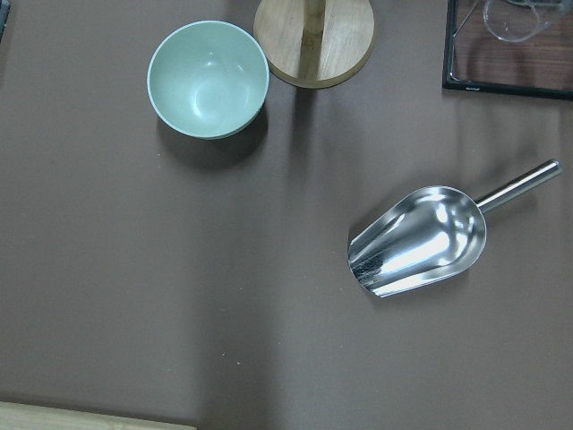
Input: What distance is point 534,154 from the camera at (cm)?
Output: 48 cm
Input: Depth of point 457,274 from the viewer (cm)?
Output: 47 cm
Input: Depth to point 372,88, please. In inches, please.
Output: 20 in
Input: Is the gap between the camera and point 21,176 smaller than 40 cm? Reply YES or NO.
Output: NO
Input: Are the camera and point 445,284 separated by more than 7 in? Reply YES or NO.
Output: YES
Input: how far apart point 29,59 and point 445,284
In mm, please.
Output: 578 mm
